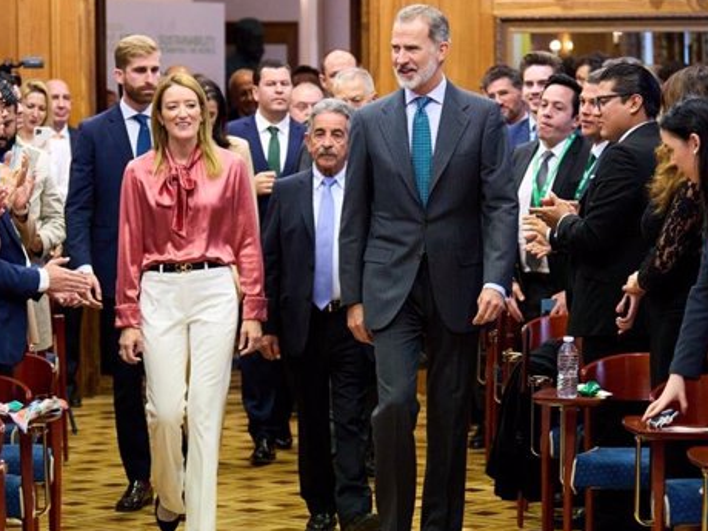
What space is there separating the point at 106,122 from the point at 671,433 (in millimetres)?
4007

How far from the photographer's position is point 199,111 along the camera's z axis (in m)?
7.87

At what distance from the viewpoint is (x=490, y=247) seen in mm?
7069

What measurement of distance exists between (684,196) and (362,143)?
1243mm

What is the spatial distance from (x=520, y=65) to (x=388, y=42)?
1200 millimetres

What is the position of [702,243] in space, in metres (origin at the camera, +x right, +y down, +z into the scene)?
(1.19, -0.07, 6.60)

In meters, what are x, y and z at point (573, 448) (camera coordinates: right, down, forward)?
(0.78, 0.65, 6.92)

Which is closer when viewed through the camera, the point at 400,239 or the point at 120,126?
the point at 400,239

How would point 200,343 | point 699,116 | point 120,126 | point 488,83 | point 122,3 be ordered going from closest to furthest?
point 699,116 < point 200,343 < point 120,126 < point 488,83 < point 122,3

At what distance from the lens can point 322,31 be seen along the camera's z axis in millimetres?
23598

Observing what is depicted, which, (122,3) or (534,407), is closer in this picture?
(534,407)

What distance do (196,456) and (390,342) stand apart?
0.99m

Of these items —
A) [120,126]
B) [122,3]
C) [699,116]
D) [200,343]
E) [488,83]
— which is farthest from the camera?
[122,3]

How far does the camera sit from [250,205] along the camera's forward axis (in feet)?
25.6

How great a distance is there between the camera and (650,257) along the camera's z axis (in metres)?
6.94

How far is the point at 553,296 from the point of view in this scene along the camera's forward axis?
9265 mm

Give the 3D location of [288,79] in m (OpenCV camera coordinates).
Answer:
(-0.37, -1.06, 10.97)

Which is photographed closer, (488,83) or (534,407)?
(534,407)

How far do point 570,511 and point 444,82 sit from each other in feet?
5.50

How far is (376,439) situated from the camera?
7132 mm

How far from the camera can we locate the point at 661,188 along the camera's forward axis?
6902 millimetres

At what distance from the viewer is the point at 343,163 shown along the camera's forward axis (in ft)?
27.5

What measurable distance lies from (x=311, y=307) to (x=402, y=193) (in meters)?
1.17
